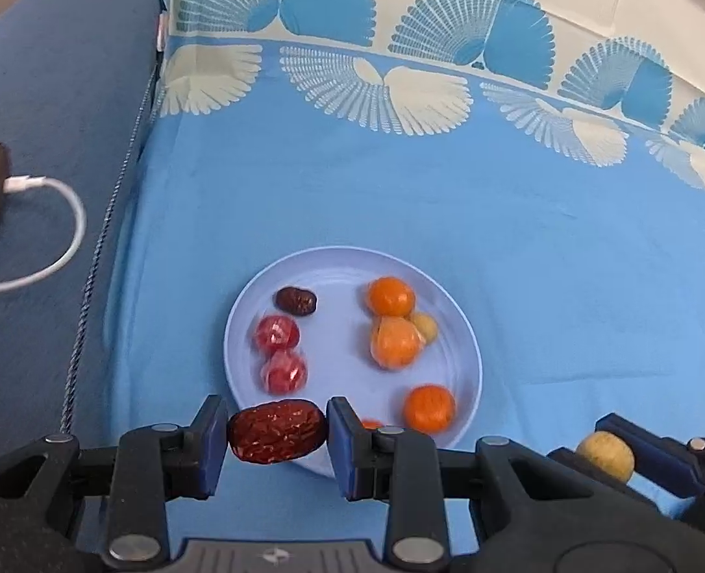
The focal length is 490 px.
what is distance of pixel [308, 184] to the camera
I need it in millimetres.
494 mm.

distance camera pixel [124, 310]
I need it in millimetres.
344 mm.

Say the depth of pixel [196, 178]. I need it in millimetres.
463 mm.

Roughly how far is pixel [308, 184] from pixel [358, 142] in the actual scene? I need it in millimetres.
102 mm.

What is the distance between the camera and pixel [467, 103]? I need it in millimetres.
649 mm.

